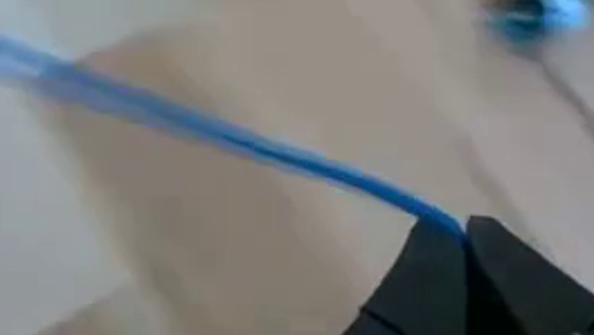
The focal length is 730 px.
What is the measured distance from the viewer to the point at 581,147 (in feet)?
0.67

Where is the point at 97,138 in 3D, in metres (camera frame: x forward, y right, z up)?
(0.171, -0.044, 0.007)

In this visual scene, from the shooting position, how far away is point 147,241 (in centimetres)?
16.3

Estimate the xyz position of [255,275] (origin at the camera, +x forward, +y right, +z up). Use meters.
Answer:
(0.166, -0.009, -0.024)

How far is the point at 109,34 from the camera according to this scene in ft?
0.60

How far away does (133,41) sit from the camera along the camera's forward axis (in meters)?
0.18

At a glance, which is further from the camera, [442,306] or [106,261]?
[106,261]

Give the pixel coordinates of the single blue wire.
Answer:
(433, 214)

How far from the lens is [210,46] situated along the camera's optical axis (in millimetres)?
187

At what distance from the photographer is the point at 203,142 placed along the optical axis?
176mm

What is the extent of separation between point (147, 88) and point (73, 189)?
30mm

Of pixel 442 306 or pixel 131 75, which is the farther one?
pixel 131 75

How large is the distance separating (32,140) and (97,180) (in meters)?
0.02

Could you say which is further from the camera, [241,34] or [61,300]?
[241,34]

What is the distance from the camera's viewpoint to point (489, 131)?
197 mm

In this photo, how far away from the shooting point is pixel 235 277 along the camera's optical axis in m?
0.17

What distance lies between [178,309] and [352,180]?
5.1 cm

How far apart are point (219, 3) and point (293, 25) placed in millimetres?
20
